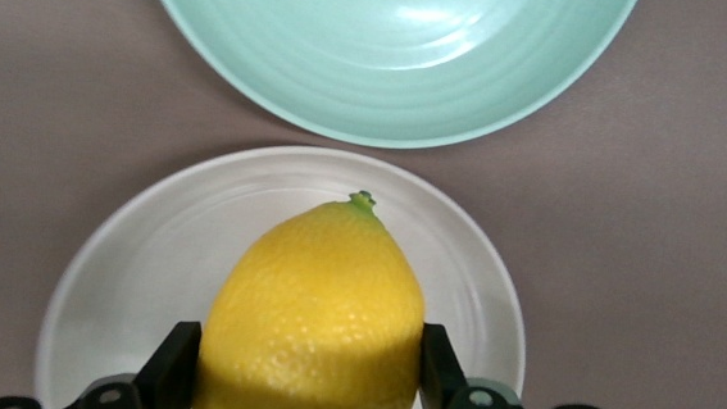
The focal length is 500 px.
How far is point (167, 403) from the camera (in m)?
0.13
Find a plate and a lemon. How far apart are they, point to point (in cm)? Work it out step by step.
Plate: at (407, 1), depth ~ 20.0 cm
Lemon: at (309, 358), depth ~ 12.6 cm
Difference across the image ~ 12.1 cm
Depth difference = 20.0 - 12.6 = 7.4 cm
Total distance = sqrt(difference across the image**2 + depth difference**2) = sqrt(12.1**2 + 7.4**2) = 14.2 cm
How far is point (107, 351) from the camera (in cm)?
20.3
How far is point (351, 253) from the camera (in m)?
0.14
